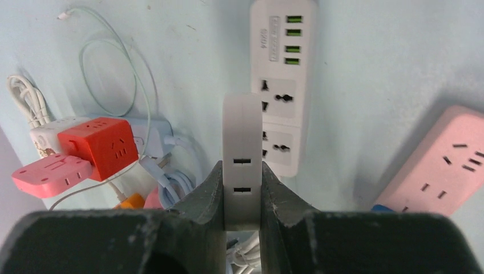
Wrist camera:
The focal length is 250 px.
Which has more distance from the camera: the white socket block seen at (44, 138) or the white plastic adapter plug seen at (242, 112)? The white socket block.
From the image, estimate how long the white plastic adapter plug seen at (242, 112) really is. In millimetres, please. Approximately 61 mm.
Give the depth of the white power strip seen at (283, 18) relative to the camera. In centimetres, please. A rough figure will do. Approximately 19 cm.
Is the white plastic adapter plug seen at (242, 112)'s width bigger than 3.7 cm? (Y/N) N.
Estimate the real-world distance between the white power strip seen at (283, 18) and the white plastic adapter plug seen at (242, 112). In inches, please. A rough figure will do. Approximately 5 in.
